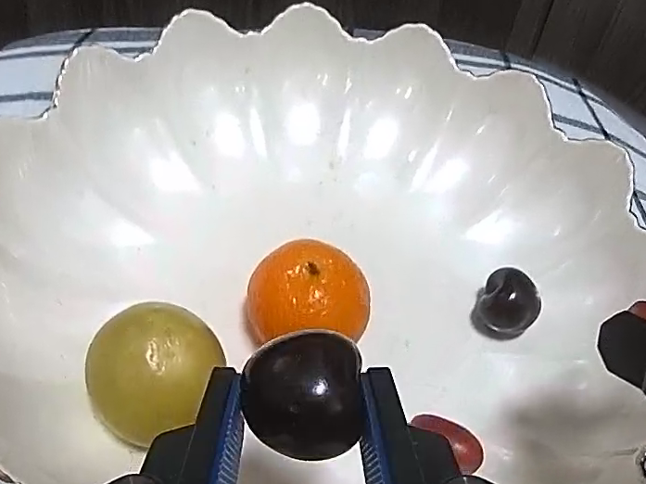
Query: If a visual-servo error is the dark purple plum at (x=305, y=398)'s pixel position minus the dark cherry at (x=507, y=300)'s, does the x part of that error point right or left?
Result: Left
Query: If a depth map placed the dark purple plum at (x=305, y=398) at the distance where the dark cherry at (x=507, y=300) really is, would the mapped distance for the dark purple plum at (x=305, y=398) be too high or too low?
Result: Too high
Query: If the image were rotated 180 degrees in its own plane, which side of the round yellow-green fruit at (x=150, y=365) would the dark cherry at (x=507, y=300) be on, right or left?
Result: Left
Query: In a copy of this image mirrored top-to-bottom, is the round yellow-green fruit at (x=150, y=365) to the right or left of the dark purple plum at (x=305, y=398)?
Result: Left
